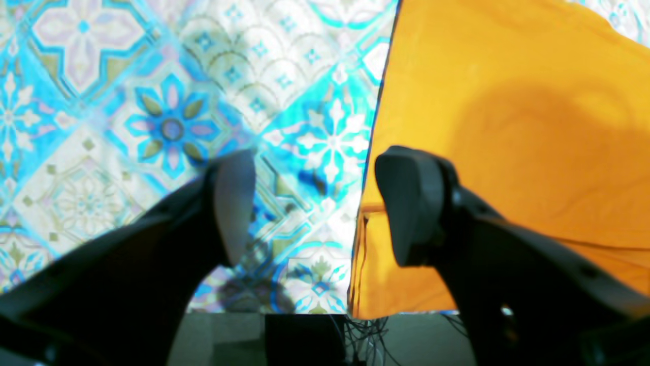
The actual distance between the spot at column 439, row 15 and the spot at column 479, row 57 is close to 4.8 cm.
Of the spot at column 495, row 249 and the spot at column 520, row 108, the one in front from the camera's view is the spot at column 495, row 249.
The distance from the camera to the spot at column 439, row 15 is 22.0 cm.
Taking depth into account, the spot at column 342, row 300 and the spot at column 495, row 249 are 20.4 cm apart.
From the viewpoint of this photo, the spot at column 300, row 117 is 22.2 cm away.
